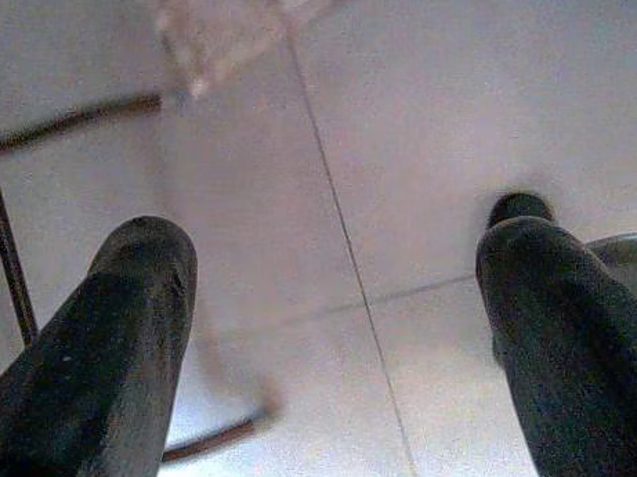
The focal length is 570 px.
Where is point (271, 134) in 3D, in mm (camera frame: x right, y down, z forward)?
(-56, -121, 662)

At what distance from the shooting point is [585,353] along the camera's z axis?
0.230ft

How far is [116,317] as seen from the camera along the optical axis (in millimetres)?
70

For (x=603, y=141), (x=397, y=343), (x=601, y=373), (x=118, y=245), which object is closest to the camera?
(x=601, y=373)

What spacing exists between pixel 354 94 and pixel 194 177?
217 mm

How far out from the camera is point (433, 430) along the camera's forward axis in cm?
65.1

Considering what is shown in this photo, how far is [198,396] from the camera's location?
0.713 m

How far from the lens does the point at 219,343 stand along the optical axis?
27.64 inches

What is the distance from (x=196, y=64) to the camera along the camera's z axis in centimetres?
67.2

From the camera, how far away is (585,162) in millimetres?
584

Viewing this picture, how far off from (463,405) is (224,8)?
53.0 centimetres

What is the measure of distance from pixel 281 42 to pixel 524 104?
0.276m

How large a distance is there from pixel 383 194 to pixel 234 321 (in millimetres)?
239

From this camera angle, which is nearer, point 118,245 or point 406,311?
point 118,245

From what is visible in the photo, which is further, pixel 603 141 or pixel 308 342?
pixel 308 342

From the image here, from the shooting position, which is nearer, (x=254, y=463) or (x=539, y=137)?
(x=539, y=137)

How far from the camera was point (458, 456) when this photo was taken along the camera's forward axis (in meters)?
0.648

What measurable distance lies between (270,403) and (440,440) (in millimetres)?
203

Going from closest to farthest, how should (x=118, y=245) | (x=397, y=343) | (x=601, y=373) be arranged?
(x=601, y=373) → (x=118, y=245) → (x=397, y=343)

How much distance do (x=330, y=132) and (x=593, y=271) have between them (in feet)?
1.900

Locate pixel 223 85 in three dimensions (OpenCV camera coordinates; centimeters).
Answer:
(-11.4, -18.2, 66.8)

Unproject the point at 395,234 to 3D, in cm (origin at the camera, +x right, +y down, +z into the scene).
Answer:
(8.5, -0.5, 63.8)

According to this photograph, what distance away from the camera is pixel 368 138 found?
0.635 meters
